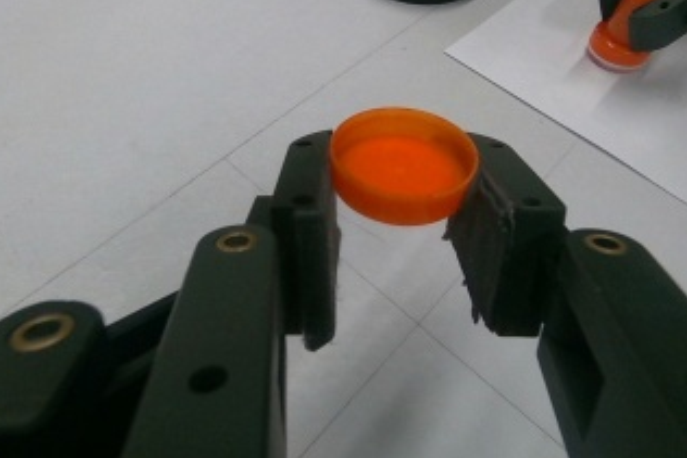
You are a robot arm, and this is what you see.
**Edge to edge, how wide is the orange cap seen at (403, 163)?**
Approximately 31 millimeters.

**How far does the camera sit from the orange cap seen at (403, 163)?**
105 millimeters from the camera.

